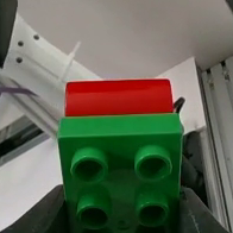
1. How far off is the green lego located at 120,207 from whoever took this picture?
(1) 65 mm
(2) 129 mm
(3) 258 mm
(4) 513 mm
2
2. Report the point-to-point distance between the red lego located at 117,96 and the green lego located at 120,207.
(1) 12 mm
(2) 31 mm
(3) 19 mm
2
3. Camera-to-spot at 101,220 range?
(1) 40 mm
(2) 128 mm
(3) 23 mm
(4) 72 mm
2
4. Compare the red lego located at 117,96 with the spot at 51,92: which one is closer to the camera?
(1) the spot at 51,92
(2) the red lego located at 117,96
2
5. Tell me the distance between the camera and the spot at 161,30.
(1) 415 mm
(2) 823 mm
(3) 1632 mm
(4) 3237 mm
2
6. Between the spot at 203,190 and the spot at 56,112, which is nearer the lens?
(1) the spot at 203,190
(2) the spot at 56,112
1
